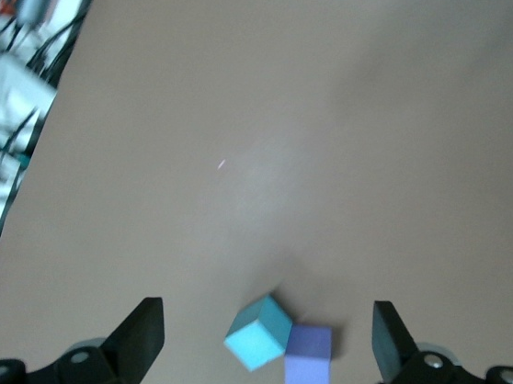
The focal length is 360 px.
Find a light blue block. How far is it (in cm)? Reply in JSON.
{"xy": [256, 337], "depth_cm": 46.7}
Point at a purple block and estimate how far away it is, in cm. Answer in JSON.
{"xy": [308, 355], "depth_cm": 46.5}
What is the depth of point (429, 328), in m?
0.485
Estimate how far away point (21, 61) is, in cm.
47.2
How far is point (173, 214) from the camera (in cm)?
50.2
